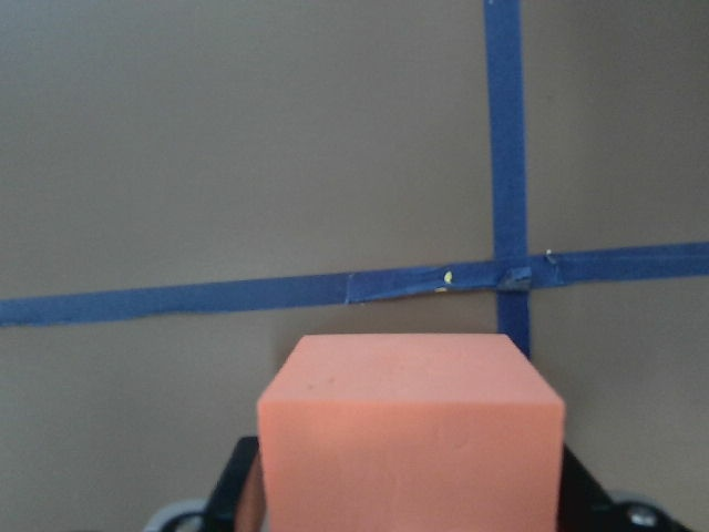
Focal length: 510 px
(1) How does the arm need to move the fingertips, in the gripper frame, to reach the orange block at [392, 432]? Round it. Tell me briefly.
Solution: You'd move 0 inches to the left, 1 inch up and 2 inches back.
